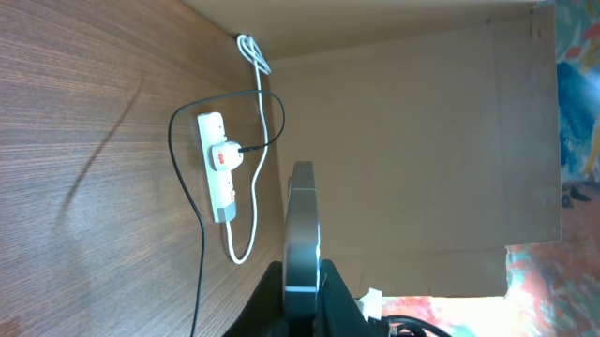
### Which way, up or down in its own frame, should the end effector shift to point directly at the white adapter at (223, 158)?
down

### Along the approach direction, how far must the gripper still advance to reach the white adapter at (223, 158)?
about 40.5 centimeters

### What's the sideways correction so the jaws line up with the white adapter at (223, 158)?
13.2 centimeters to the left

